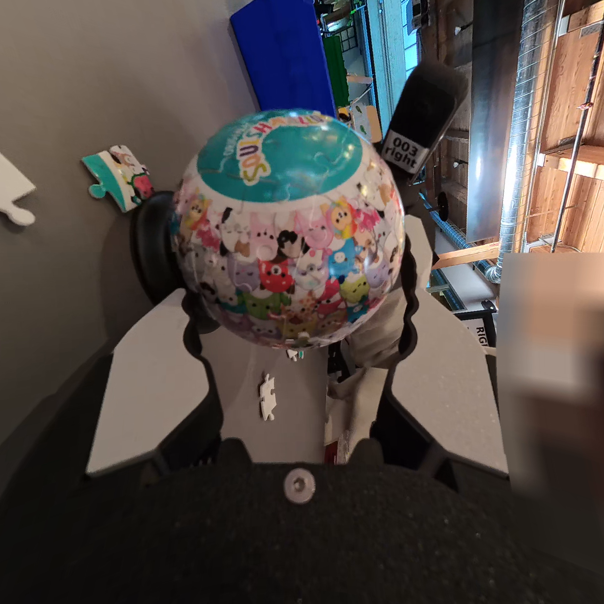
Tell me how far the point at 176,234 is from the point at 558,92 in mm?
4829

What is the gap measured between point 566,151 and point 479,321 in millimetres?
3860

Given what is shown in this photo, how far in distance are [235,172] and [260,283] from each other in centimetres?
4.2

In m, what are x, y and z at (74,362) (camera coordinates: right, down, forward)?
(-0.084, 0.022, 0.097)

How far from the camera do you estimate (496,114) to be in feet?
11.083

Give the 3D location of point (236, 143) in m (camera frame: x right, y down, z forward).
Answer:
(-0.025, -0.061, 0.102)

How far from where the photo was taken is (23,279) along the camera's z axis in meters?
0.087

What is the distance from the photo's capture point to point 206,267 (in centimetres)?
10.4

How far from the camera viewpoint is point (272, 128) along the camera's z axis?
0.103 metres

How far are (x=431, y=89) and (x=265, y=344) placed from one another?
0.216 m

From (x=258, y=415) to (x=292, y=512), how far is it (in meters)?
0.187

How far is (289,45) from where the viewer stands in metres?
0.331

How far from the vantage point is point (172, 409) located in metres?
0.066

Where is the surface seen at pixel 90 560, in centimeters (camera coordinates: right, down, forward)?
(-3.3, 4.0, 4.0)

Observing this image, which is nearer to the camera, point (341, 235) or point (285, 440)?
point (341, 235)

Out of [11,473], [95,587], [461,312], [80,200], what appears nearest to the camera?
[95,587]

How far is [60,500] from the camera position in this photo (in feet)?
0.165

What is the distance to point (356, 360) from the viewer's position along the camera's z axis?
0.500m

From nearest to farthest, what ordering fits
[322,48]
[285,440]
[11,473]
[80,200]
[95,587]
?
[95,587], [11,473], [80,200], [285,440], [322,48]

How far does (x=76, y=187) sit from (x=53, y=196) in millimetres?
11

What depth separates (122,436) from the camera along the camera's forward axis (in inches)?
2.39

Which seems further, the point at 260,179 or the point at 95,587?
the point at 260,179
